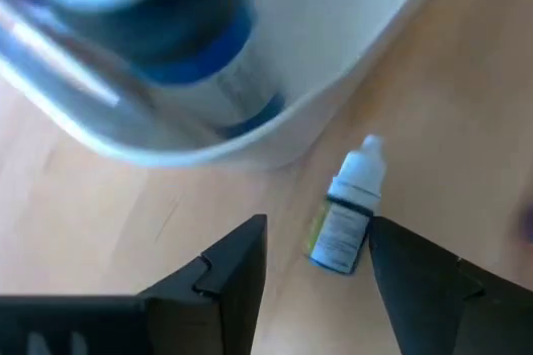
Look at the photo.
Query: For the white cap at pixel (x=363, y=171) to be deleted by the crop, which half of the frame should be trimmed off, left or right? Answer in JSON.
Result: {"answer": "right"}
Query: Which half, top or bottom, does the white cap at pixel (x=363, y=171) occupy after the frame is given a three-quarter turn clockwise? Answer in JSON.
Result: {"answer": "top"}
